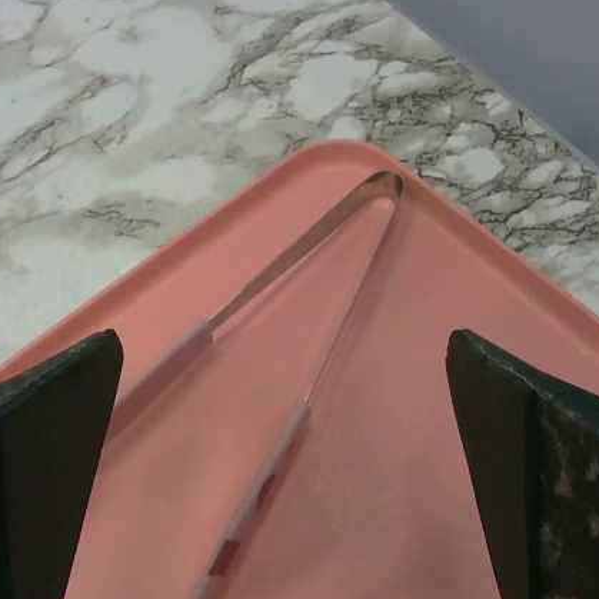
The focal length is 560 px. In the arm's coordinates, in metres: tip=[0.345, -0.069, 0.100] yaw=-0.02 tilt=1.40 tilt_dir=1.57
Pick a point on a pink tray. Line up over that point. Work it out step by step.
Pink tray: at (369, 526)
Going straight down, the gripper lands at: (301, 419)
Gap right in the picture ≈ 0.024 m
Gap up in the picture ≈ -0.035 m
Picture right, in the arm's axes = (cos(yaw), sin(yaw)) = (cos(-0.02), sin(-0.02)) = (1.000, -0.020)
Picture up, in the arm's axes = (-sin(yaw), cos(yaw)) = (0.020, 1.000)
Move = gap right × picture right + gap up × picture up = 0.024 × (1.000, -0.020) + (-0.035) × (0.020, 1.000) = (0.023, -0.035) m
Goal = tip + move = (0.345, -0.069) + (0.023, -0.035) = (0.368, -0.104) m
Distance to move = √(0.023² + (-0.035)²) = 0.042 m
Lined up before the move (within 0.02 m)? 0.042 ≥ 0.02, so no
